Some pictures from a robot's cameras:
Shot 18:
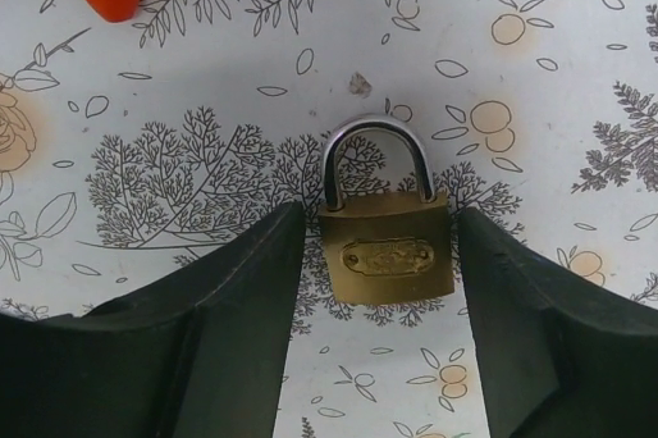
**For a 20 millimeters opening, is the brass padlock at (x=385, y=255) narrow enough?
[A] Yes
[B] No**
B

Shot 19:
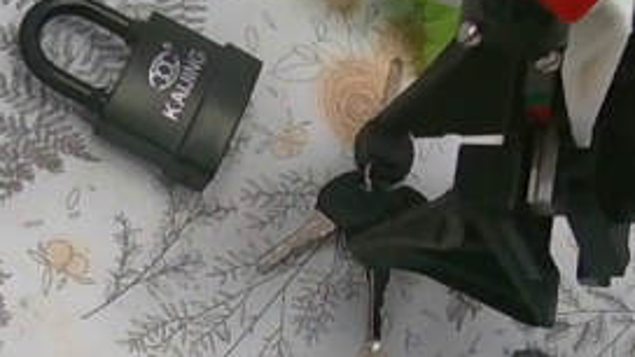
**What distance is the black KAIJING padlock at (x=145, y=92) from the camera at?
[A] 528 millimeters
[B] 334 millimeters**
B

